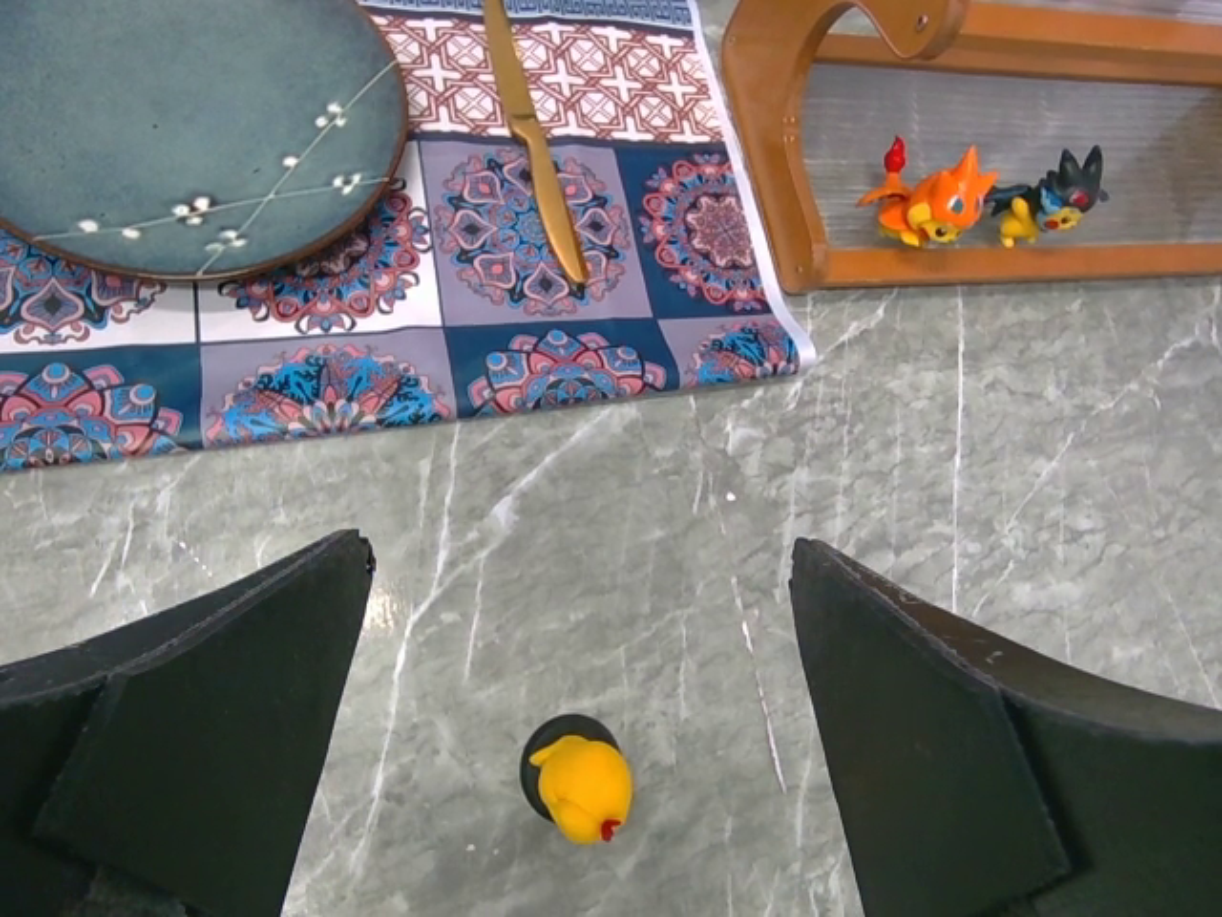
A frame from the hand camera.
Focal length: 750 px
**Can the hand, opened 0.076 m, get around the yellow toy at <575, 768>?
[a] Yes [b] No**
[a]

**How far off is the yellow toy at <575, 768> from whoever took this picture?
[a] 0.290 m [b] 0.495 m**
[a]

